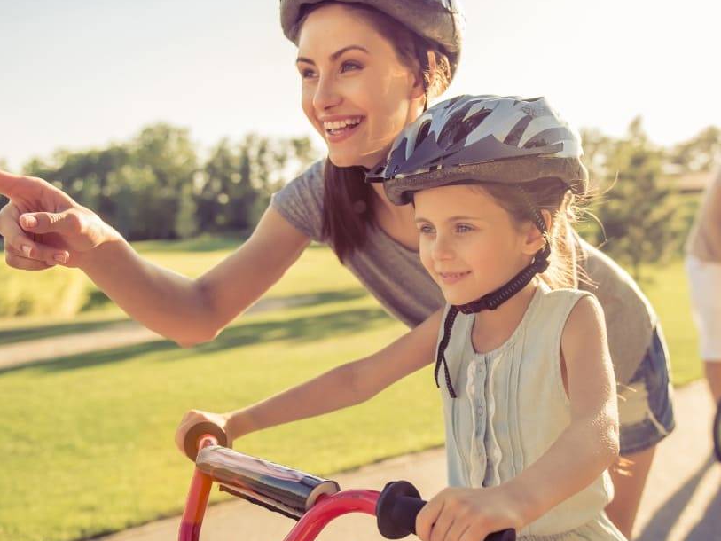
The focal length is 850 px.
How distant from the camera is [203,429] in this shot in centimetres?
210

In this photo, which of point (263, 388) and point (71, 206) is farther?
point (263, 388)

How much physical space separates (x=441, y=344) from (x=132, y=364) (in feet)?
35.8

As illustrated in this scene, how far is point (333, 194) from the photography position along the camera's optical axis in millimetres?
2639

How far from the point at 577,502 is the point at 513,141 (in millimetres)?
886

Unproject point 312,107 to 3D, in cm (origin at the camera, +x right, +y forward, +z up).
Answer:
(-13, 238, 45)

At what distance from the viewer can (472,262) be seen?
79.0 inches

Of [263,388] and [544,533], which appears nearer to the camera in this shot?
[544,533]

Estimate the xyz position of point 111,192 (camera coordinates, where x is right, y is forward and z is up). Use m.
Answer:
(-16.78, 58.57, 5.31)

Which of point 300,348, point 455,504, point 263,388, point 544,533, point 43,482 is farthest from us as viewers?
point 300,348

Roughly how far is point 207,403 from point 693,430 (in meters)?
4.97

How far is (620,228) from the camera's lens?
22799 millimetres

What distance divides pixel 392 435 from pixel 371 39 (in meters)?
5.29

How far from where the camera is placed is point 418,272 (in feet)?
8.64

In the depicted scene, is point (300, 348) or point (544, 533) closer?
point (544, 533)

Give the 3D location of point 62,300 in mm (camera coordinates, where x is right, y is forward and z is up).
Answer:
(-8334, 24420, -834)

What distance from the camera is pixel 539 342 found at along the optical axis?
203 centimetres

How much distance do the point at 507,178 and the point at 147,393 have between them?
8660 mm

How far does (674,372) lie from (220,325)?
27.0ft

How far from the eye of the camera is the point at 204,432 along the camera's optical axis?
6.91ft

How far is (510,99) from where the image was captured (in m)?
2.02

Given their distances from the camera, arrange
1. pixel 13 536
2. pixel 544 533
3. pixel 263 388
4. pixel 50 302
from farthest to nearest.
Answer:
pixel 50 302, pixel 263 388, pixel 13 536, pixel 544 533

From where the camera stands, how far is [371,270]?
277cm
